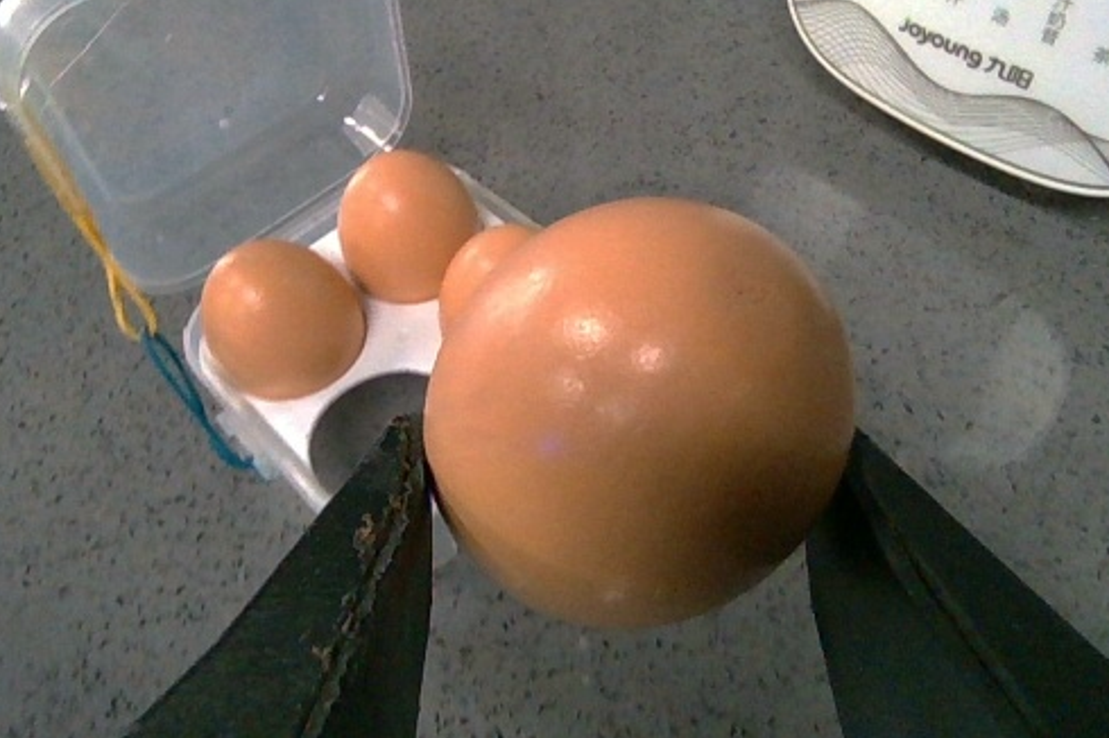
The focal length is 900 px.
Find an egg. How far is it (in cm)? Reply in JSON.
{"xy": [641, 415], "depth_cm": 7.8}
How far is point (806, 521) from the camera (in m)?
0.08
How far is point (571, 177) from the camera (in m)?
0.33
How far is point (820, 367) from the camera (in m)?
0.08
